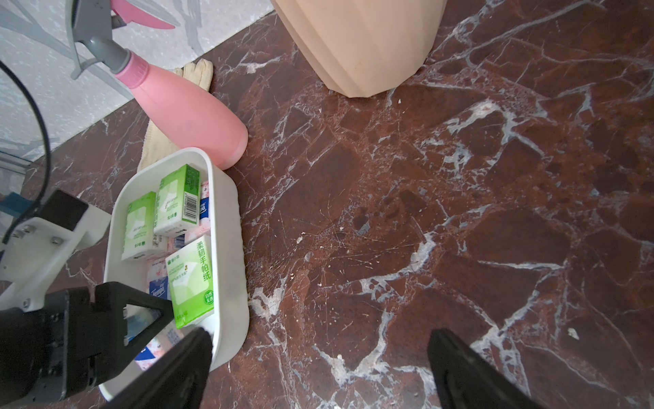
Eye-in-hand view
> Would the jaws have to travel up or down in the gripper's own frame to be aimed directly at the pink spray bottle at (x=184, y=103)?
up
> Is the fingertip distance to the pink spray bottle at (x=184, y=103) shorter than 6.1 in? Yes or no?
no
